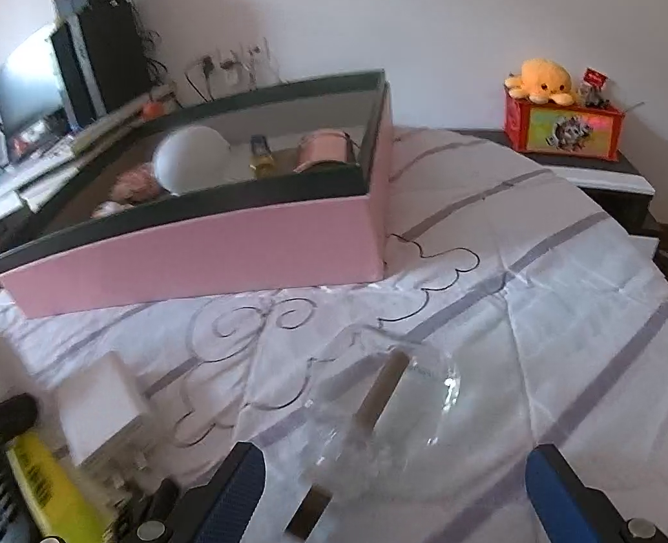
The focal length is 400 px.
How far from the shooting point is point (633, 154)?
1072mm

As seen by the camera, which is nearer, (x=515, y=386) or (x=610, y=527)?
(x=610, y=527)

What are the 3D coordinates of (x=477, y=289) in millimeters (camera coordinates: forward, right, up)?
(168, 63, -7)

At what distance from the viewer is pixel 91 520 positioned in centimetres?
10.6

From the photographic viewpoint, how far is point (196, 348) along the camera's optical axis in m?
0.18

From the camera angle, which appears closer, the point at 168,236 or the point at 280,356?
the point at 280,356

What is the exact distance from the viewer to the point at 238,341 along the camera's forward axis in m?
0.17

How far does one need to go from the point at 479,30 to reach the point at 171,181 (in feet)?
3.73

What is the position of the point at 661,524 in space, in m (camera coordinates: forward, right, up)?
(0.072, 0.099, -0.073)

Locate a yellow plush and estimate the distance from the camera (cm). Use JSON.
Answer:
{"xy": [542, 80], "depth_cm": 86.8}

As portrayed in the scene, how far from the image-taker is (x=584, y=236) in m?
0.19

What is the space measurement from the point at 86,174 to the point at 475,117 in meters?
1.15

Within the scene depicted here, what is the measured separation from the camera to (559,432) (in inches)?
4.24

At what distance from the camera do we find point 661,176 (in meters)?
1.07

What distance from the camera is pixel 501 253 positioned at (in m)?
0.18

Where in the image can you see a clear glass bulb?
[382,420]

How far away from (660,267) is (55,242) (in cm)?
157.6

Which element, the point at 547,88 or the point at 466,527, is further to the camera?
the point at 547,88

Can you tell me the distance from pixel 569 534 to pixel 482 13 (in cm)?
127.2
